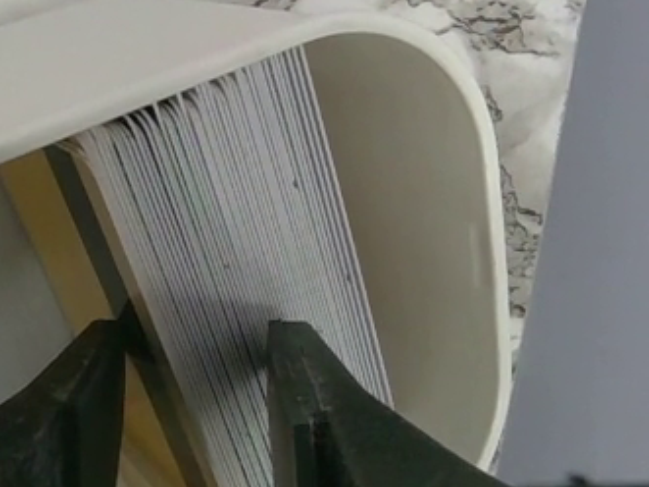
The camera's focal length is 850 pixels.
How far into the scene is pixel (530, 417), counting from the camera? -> About 34.6 centimetres from the camera.
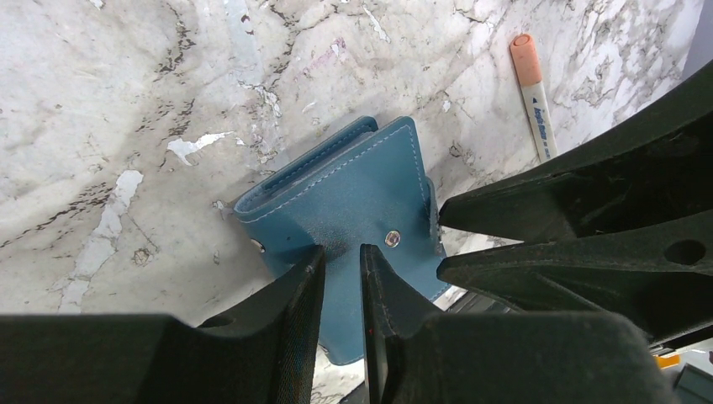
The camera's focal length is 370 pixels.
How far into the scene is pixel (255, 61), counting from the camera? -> About 12.2 centimetres from the camera.
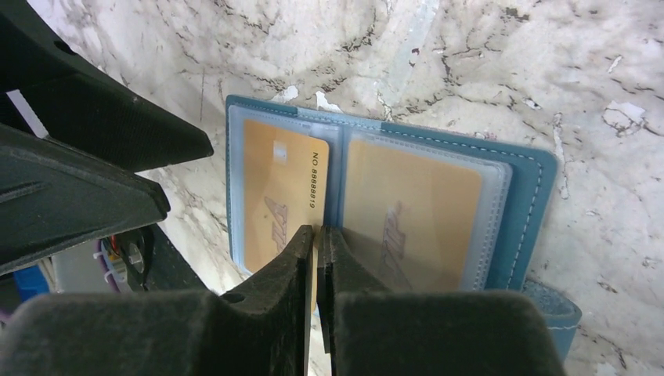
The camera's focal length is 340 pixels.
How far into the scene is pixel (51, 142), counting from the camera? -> About 10.9 centimetres from the camera.
